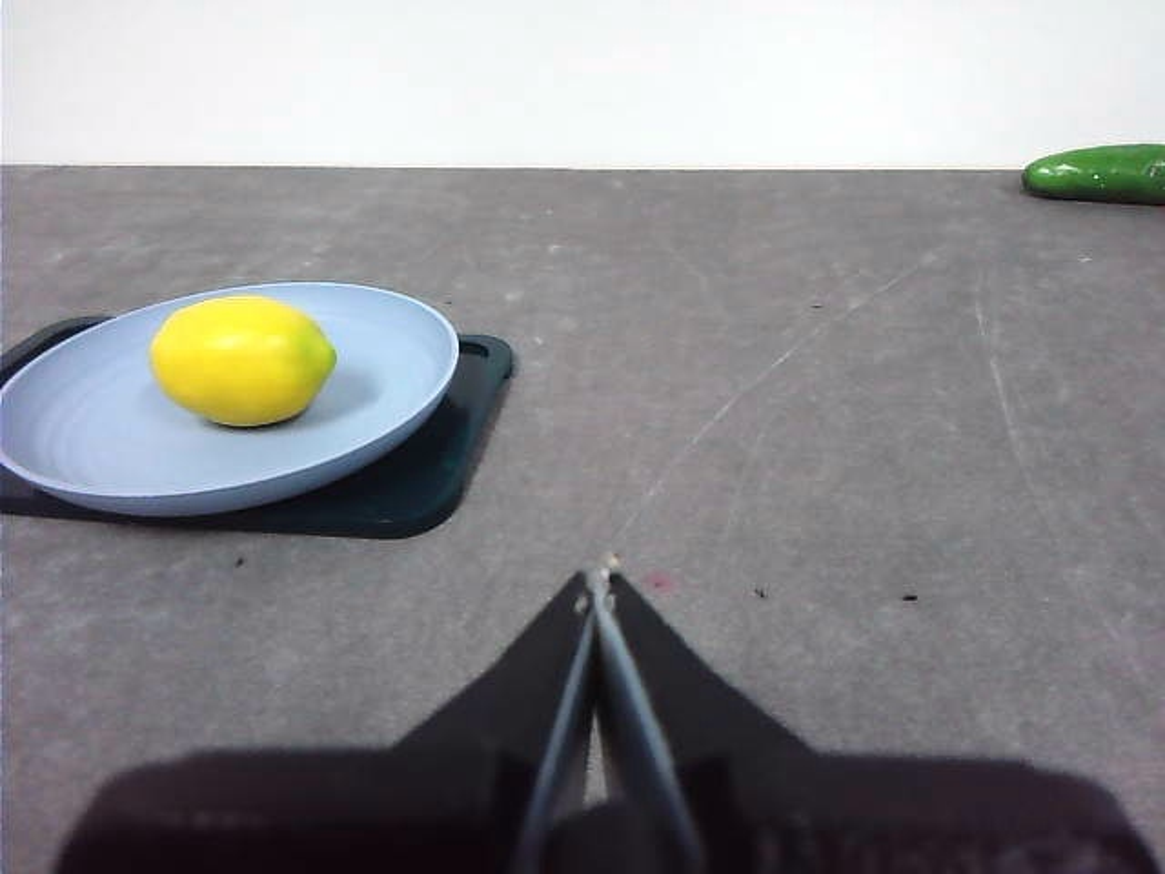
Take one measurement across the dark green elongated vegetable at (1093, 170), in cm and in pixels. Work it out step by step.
Actual span ~ 3.8 cm
Endpoints: (1093, 148), (1093, 201)
Span in the image = 201 - 148 = 53 px
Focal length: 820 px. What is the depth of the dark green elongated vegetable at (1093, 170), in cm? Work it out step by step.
Distance = focal length * actual span / span in the image = 820 * 3.8 / 53 = 58.8 cm
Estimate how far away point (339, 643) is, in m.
0.281
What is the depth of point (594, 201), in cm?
66.0
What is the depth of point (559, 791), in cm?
9.0
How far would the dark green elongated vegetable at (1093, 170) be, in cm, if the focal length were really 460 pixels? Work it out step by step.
Distance = focal length * actual span / span in the image = 460 * 3.8 / 53 = 33.0 cm
